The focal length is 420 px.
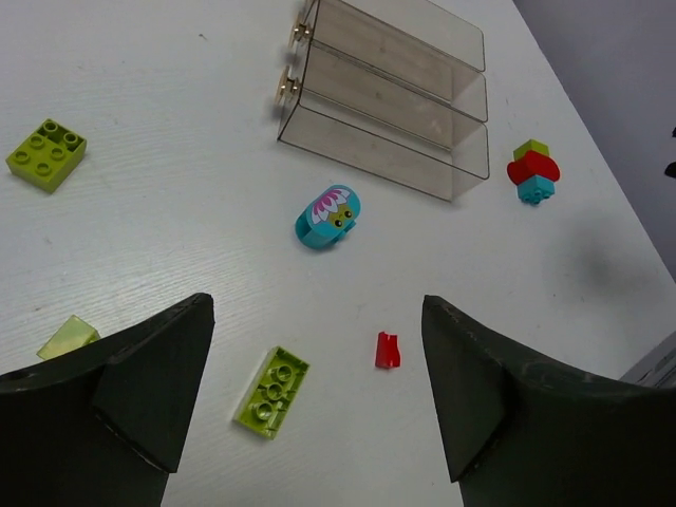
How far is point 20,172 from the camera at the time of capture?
12.06 inches

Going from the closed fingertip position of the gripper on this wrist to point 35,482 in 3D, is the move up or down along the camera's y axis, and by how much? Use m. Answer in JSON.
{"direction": "down", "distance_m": 0.019}

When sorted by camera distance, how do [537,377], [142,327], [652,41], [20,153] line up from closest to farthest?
[537,377], [142,327], [20,153], [652,41]

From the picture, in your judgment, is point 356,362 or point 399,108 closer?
point 356,362

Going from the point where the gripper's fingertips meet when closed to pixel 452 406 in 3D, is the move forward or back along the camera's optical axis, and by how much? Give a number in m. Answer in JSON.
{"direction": "back", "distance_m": 0.039}

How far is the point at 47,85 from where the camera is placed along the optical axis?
1.138ft

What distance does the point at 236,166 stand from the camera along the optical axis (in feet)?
1.299

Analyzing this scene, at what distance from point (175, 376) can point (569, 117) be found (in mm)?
761

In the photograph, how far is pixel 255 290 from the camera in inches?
14.33

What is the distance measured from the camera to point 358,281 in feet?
1.343

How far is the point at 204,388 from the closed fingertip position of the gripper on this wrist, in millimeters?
213

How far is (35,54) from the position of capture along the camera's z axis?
0.352 m

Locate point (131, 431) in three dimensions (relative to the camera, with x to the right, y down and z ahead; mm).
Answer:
(-44, 39, 91)

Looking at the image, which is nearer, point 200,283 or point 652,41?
point 200,283

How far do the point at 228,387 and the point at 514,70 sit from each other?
25.18 inches

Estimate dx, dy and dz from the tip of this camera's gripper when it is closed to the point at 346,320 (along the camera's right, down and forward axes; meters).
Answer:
(0.021, 0.042, 0.241)

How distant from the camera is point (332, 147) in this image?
43.6cm

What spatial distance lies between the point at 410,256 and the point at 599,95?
533 millimetres

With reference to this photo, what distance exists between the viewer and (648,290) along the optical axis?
1.984ft

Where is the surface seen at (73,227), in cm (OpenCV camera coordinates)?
(-20.0, -2.3, 32.0)

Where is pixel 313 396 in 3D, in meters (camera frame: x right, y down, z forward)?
(-0.014, 0.119, 0.354)

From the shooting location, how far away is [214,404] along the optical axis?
321 millimetres

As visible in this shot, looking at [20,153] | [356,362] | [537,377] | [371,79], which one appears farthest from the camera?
[371,79]

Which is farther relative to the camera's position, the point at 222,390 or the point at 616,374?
the point at 616,374

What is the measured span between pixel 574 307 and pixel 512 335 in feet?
0.401

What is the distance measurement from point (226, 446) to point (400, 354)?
17.9cm

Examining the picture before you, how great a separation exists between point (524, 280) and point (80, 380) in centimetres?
51.7
